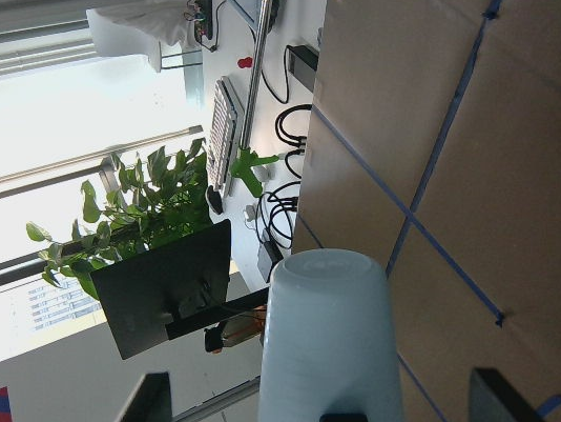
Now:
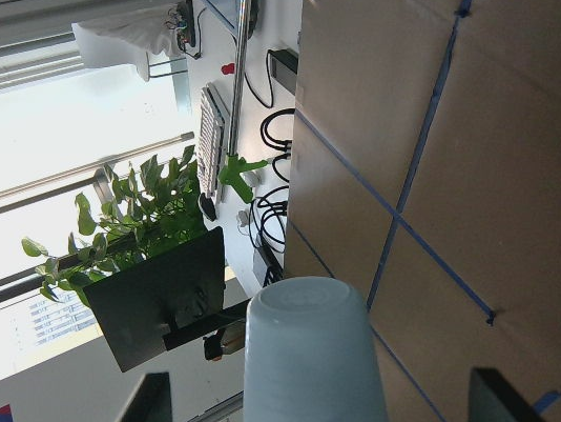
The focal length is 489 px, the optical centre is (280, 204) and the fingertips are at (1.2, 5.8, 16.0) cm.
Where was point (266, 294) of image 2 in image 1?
[290, 261]
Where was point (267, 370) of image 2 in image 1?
[288, 334]
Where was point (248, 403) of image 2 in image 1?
[268, 367]
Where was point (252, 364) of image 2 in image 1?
[274, 328]
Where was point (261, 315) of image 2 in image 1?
[285, 280]
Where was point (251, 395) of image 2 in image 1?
[271, 358]
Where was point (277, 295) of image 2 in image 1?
[301, 263]
